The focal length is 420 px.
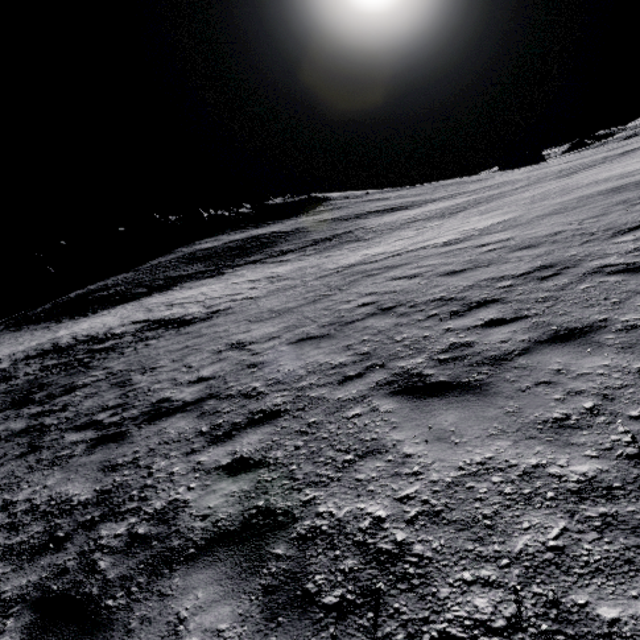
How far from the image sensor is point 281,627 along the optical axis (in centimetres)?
299

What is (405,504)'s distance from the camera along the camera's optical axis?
3.56 meters

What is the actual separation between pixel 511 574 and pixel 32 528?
18.6 feet

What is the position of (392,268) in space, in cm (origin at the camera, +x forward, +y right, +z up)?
(1398, 237, 175)

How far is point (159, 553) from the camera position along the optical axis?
4.14 m

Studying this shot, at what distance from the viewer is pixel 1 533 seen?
5704 mm

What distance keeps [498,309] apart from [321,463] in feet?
13.2

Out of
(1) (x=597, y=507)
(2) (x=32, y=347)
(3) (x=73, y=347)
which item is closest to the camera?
(1) (x=597, y=507)

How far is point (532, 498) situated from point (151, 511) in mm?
3875

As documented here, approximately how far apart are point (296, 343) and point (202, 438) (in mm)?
3240

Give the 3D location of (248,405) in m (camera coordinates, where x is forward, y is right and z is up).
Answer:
(6.66, -1.12, -1.30)

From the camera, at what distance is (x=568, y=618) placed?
95.0 inches

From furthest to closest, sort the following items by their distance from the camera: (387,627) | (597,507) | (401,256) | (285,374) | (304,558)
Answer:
(401,256), (285,374), (304,558), (597,507), (387,627)

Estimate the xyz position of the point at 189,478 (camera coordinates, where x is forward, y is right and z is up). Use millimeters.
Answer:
(5231, -1588, -1883)

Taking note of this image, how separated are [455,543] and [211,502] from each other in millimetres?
2585

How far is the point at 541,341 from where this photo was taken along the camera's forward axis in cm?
533

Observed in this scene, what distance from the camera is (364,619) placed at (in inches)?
111

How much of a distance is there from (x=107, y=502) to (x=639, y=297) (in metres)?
7.20

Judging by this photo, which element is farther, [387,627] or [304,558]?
[304,558]

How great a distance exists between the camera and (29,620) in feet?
13.0

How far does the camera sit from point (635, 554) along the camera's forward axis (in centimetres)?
258

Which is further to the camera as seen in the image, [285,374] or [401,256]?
[401,256]

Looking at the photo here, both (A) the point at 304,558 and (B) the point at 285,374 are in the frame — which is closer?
(A) the point at 304,558
